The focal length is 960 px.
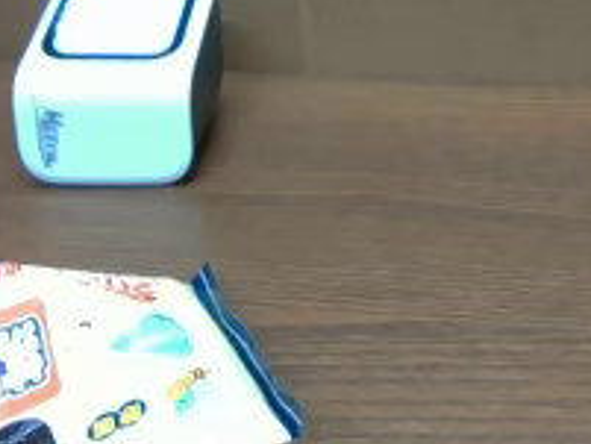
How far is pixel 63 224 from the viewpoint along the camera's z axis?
513 mm

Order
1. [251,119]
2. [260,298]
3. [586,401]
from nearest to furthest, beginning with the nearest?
[586,401]
[260,298]
[251,119]

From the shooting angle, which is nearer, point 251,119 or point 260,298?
point 260,298

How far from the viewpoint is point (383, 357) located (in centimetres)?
40.1

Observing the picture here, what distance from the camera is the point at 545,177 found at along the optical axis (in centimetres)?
51.5

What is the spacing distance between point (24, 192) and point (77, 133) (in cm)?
4.4

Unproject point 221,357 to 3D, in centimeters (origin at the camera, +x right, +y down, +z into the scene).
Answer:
(-2.3, 4.6, 35.0)

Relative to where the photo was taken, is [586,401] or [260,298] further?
[260,298]

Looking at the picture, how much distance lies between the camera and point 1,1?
699mm

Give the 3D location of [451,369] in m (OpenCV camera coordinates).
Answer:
(0.064, 0.059, 0.389)

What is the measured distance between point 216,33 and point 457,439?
30.7 centimetres

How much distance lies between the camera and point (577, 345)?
393 mm

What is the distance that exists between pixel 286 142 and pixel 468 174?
11.2 centimetres

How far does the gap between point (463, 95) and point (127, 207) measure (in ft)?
0.737

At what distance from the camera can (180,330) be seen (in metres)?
0.360

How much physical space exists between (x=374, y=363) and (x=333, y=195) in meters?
0.139

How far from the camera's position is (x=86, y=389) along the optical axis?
335 millimetres

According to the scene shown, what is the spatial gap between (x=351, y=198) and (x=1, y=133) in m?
0.224

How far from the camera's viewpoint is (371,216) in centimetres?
49.6

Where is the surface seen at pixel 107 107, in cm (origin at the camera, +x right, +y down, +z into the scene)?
(-9.2, -6.0, 51.9)

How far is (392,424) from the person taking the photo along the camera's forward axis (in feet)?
1.205

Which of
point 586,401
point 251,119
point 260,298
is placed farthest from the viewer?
point 251,119
